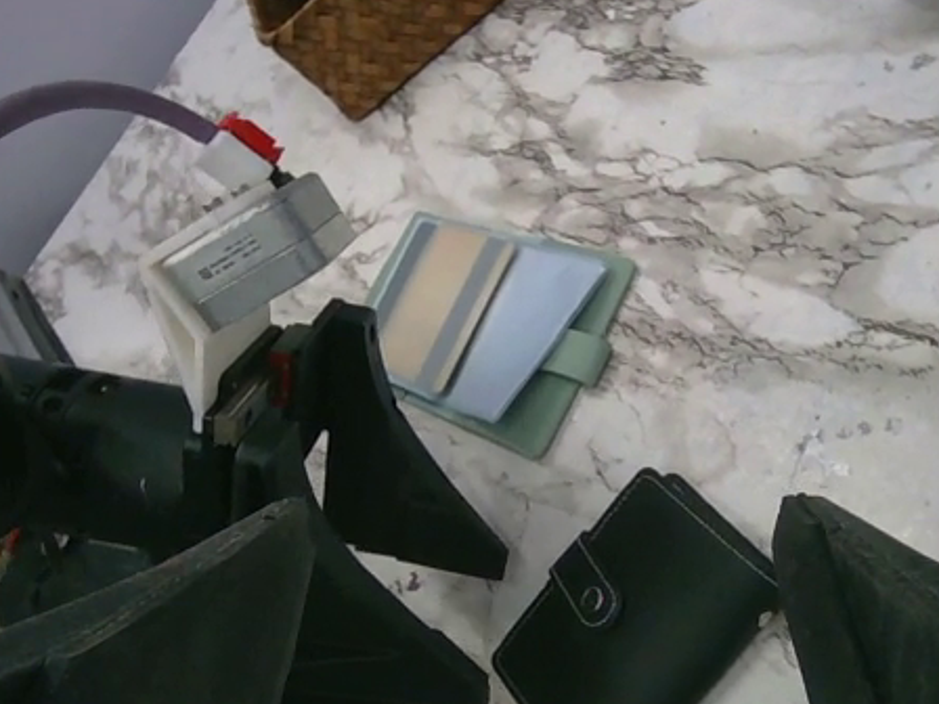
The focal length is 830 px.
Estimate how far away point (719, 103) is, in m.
0.401
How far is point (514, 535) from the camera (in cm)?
37.5
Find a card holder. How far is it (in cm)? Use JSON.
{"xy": [636, 625], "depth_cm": 30.4}
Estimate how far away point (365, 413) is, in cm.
31.6
